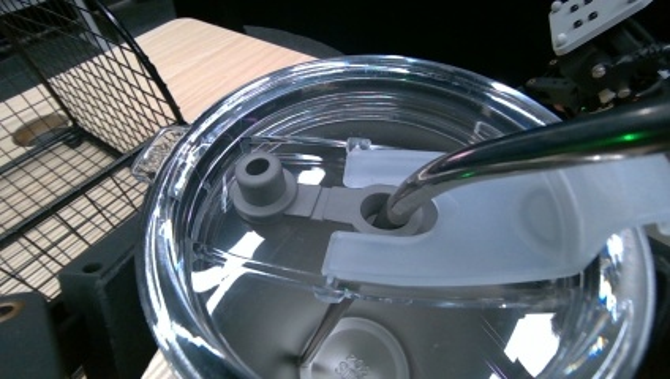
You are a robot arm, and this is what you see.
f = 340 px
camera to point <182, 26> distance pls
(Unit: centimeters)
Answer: 47.4 cm
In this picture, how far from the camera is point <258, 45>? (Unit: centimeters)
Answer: 43.2 cm
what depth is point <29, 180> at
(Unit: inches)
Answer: 11.2 in
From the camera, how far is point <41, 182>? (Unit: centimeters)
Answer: 28.4 cm
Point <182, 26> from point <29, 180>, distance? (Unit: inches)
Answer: 11.5 in
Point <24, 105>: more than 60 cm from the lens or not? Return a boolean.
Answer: false
